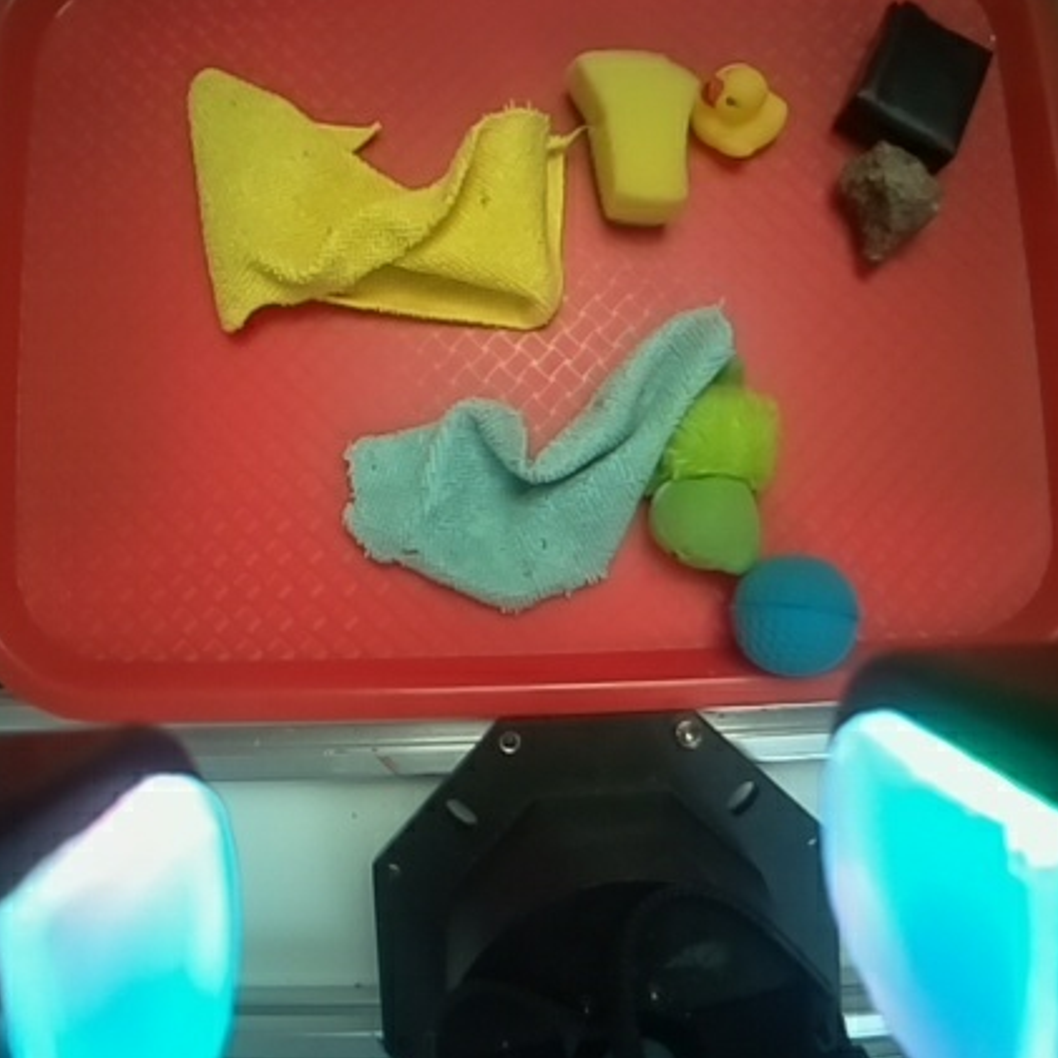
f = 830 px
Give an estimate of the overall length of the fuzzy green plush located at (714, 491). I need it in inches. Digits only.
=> 3
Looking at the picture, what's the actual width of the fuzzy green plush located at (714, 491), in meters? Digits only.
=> 0.04
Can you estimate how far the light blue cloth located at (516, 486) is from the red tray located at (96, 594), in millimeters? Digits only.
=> 149
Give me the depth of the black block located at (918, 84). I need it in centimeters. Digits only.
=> 28
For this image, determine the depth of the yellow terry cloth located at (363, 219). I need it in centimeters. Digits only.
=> 27
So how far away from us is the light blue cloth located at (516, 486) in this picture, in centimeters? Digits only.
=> 27
